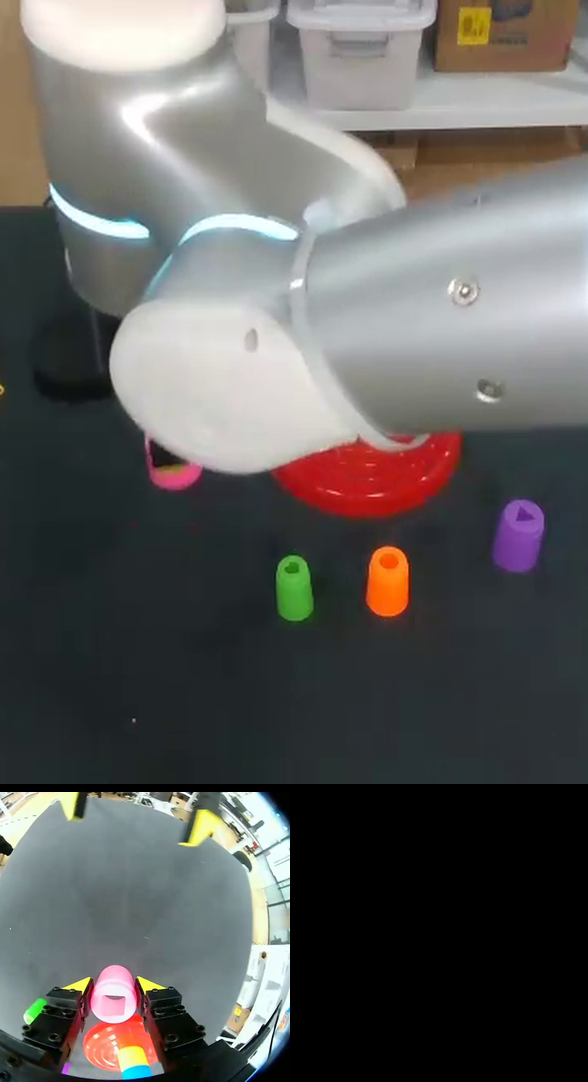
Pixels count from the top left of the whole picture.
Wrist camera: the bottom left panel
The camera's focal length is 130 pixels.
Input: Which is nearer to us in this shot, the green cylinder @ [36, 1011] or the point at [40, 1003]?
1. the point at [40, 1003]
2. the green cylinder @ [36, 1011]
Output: 2. the green cylinder @ [36, 1011]
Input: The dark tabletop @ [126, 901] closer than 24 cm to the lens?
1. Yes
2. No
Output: 1. Yes
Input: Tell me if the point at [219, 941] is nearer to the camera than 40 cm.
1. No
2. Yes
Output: 2. Yes
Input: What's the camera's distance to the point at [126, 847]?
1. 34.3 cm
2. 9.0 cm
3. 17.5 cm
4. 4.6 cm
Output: 3. 17.5 cm
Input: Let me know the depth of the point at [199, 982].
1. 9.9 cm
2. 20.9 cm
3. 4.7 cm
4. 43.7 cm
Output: 2. 20.9 cm
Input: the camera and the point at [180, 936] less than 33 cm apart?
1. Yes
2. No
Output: 1. Yes
